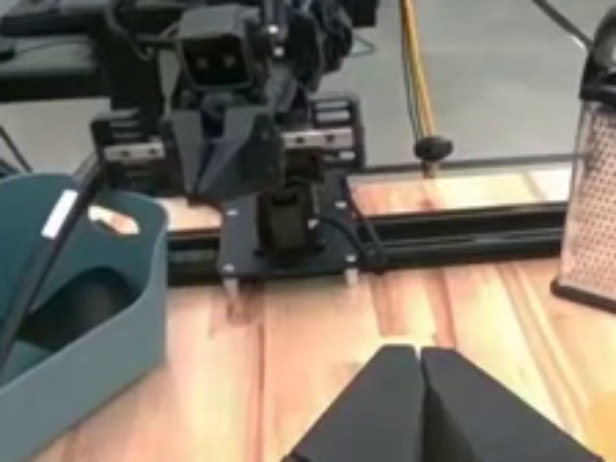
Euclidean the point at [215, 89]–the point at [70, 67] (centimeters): 68
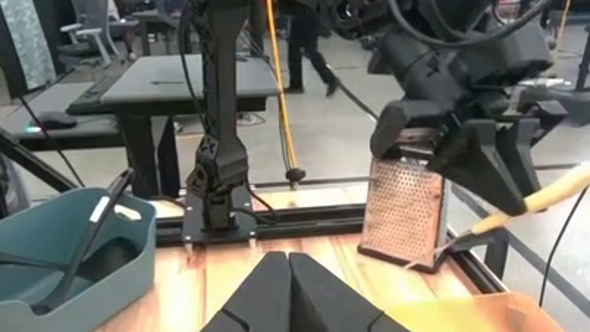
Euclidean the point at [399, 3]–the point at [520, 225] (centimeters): 248
